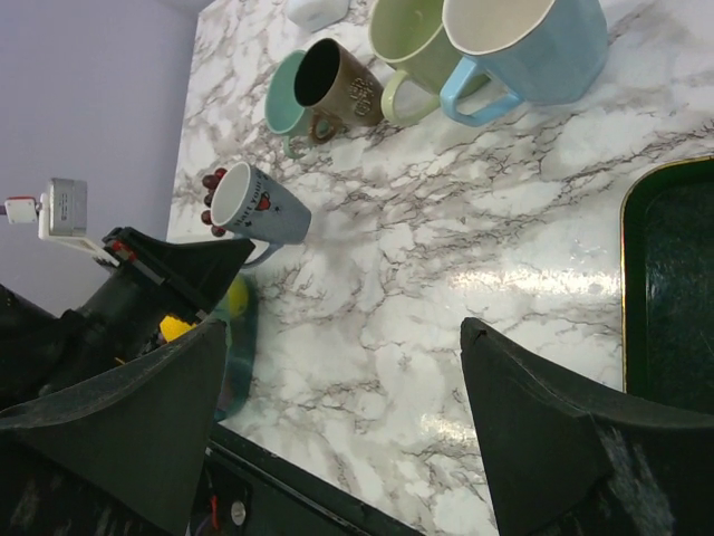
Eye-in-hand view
Input: Should someone who says the green mug at (407, 34) appears left of the gripper in the wrist camera view be corrected?
Output: Yes.
Input: Viewing the camera frame correctly, on which side of the gripper is the green mug at (407, 34), left or right?
Output: Right.
